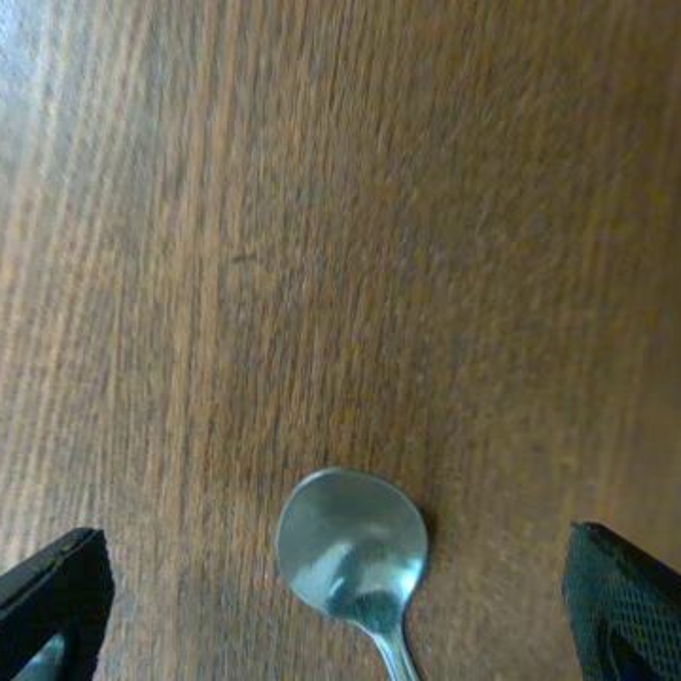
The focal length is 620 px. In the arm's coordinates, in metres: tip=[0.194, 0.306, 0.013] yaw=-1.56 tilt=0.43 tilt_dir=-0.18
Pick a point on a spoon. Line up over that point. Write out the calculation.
Spoon: pixel (350, 526)
Where the gripper would land: (325, 513)
Error right in the picture ~ 0.005 m
Error up in the picture ~ -0.002 m
Picture right, in the arm's axes = (cos(yaw), sin(yaw)) = (cos(-1.56), sin(-1.56)) = (0.011, -1.000)
Picture up, in the arm's axes = (-sin(yaw), cos(yaw)) = (1.000, 0.011)
Move = error right * picture right + error up * picture up = 0.005 * (0.011, -1.000) + (-0.002) * (1.000, 0.011) = (-0.002, -0.005) m
Goal = tip + move = (0.194, 0.306) + (-0.002, -0.005) = (0.192, 0.301) m
Length of the move = sqrt((-0.002)**2 + (-0.005)**2) = 0.005 m
Lined up already (within 0.02 m)? 0.005 < 0.02, so yes
